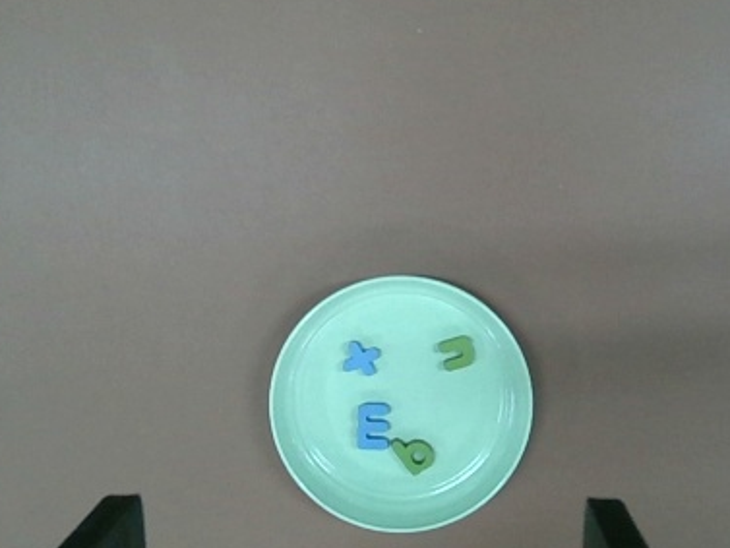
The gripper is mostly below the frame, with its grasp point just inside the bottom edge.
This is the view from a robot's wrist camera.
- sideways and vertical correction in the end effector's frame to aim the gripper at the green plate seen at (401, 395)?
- 0.2 centimetres to the right / 8.4 centimetres down
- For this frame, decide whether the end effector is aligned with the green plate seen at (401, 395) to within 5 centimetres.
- no
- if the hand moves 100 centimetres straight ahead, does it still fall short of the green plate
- no
